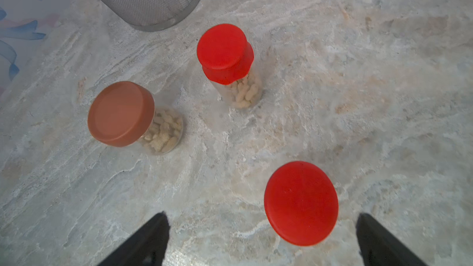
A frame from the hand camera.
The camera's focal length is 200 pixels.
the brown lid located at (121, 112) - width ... 8.5 centimeters
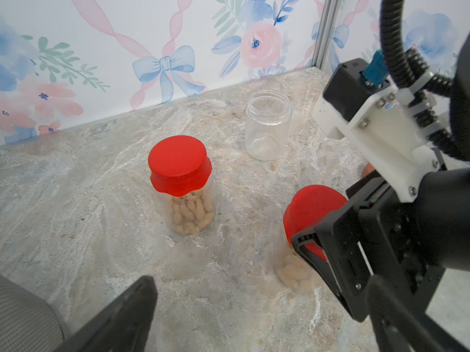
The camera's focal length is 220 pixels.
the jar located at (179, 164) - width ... 6.3 centimeters
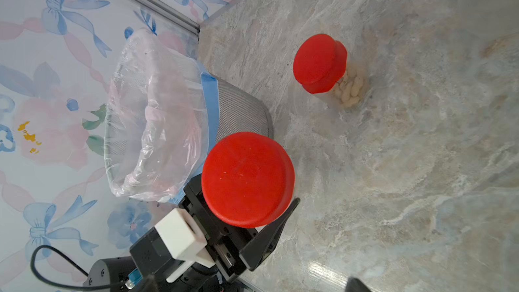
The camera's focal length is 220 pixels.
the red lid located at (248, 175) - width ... 6.6 centimeters
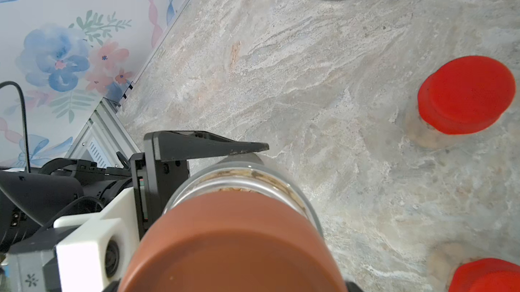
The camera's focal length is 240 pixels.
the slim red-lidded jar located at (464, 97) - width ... 7.1 centimeters
